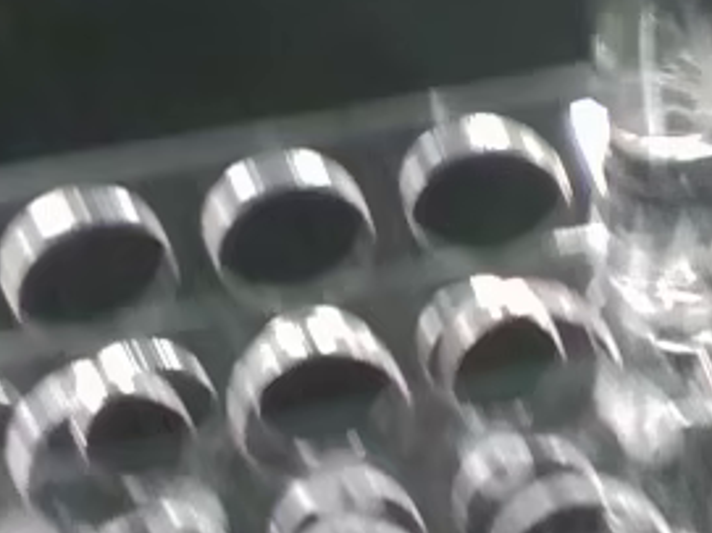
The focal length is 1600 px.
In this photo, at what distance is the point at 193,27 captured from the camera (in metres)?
0.309

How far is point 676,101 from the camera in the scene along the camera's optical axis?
19.3 centimetres

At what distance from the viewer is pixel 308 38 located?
1.003 feet

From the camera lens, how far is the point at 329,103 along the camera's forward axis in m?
0.296

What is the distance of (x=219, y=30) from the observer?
0.308 m

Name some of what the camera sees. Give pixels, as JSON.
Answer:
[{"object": "upright glass test tube", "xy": [663, 95]}]

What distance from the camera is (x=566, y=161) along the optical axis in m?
0.209

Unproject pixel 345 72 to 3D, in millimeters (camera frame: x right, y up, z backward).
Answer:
(-2, 36, -300)

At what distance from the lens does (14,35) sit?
31.1 cm

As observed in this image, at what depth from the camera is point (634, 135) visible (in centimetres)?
19.6
